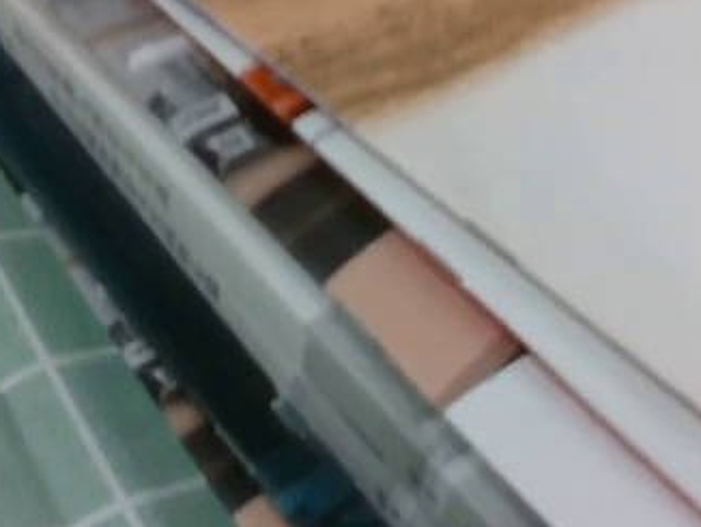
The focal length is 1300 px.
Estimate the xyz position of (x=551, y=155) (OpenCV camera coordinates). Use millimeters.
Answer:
(39, -21, 258)

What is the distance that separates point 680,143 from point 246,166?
0.292 ft

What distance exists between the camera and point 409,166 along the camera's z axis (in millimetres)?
248

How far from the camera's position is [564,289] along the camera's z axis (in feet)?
0.77

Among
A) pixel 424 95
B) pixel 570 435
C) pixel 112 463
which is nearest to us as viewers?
pixel 570 435

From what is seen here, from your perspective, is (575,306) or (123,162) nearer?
(575,306)

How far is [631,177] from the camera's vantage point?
0.846 feet

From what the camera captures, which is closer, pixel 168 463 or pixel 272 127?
pixel 272 127

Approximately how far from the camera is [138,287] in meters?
0.30

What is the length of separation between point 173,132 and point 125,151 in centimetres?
2.2

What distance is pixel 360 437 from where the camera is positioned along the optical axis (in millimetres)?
249

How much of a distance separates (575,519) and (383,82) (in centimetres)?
9.8

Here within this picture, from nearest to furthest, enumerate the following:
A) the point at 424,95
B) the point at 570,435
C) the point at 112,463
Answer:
the point at 570,435 → the point at 424,95 → the point at 112,463

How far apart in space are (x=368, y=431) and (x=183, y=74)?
3.27 inches

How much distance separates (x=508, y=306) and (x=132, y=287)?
0.350 feet

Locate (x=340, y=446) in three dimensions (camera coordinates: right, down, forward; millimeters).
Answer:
(-2, 37, 263)

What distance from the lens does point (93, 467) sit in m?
0.33

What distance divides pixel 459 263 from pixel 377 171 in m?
0.03

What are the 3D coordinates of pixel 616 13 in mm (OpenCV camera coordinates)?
(59, -56, 293)

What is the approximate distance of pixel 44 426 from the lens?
0.33 meters

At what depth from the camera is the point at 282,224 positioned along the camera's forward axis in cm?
24.6

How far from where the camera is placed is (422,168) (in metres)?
0.25

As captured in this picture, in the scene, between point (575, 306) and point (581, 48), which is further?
point (581, 48)
